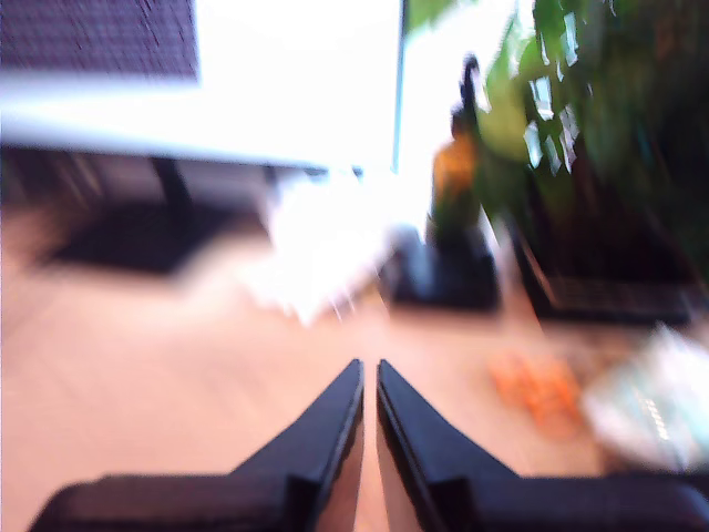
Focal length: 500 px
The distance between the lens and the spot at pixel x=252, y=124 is 0.40 metres.
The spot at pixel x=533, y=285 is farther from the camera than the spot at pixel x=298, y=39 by 0.06 metres.
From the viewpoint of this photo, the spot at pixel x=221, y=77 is 0.39 metres away.
